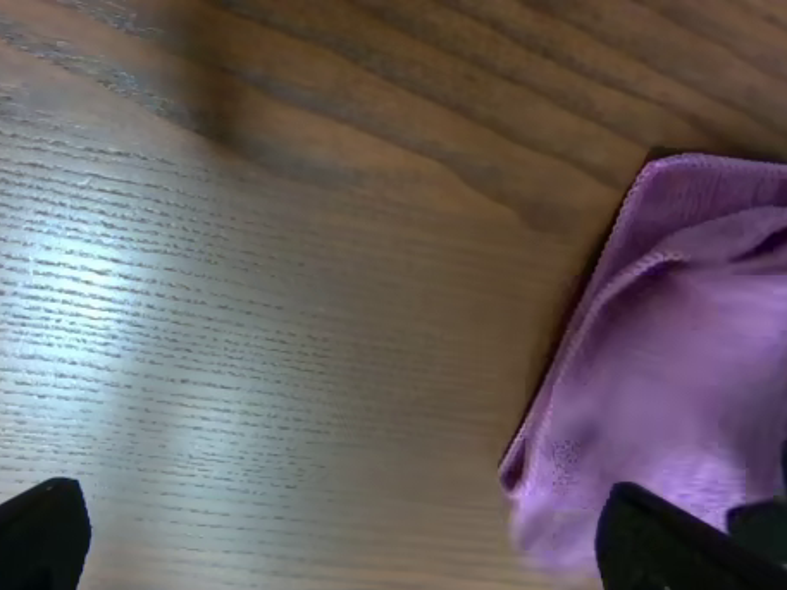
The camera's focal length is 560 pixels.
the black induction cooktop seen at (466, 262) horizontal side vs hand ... No black induction cooktop visible
